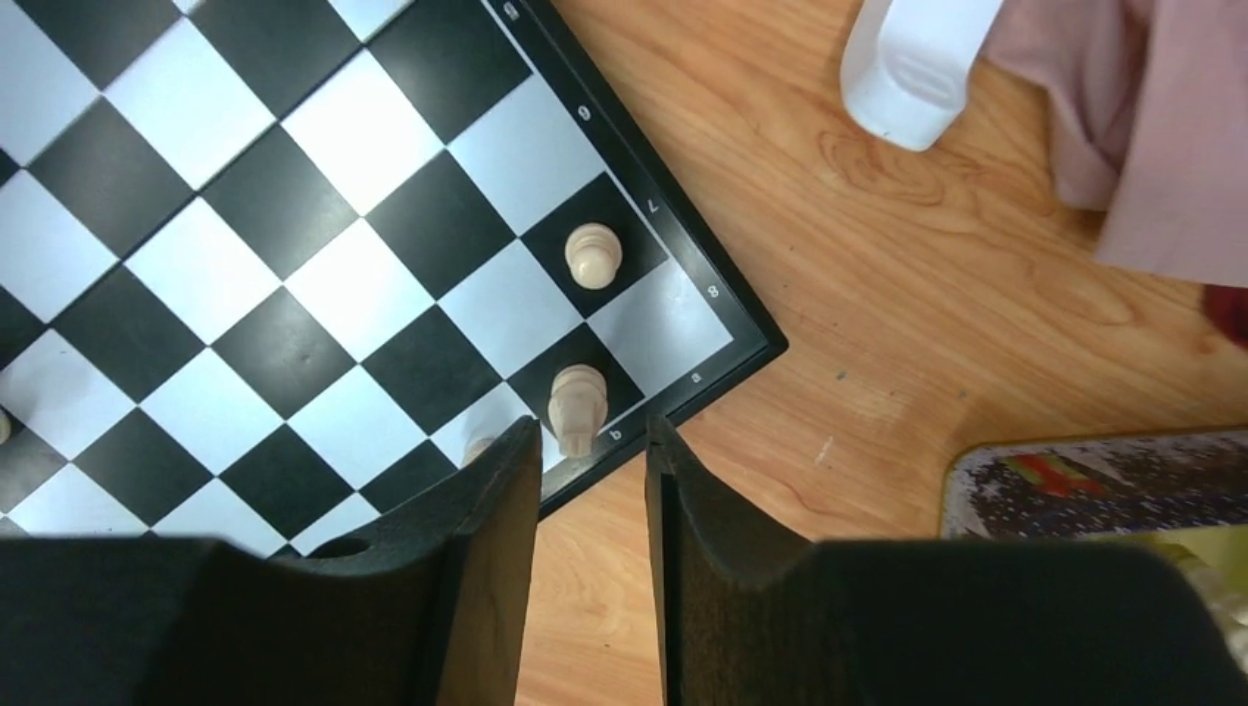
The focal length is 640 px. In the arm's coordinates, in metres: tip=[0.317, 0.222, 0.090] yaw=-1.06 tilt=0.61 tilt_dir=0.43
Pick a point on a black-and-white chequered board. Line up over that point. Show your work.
Black-and-white chequered board: at (305, 172)
Where the gripper would land: (591, 392)
Offset right in the image: about -0.079 m
Offset up in the image: about 0.059 m
Image right, in the arm's axes = (cos(yaw), sin(yaw)) = (cos(-1.06), sin(-1.06)) = (0.489, -0.872)
Image up, in the arm's axes = (-sin(yaw), cos(yaw)) = (0.872, 0.489)
Move = offset right * image right + offset up * image up = -0.079 * (0.489, -0.872) + 0.059 * (0.872, 0.489) = (0.013, 0.098) m
New position = tip + move = (0.317, 0.222) + (0.013, 0.098) = (0.330, 0.320) m
Length of the move = sqrt(0.013^2 + 0.098^2) = 0.099 m
Lined up before the move (within 0.02 m)? 0.099 >= 0.02, so no
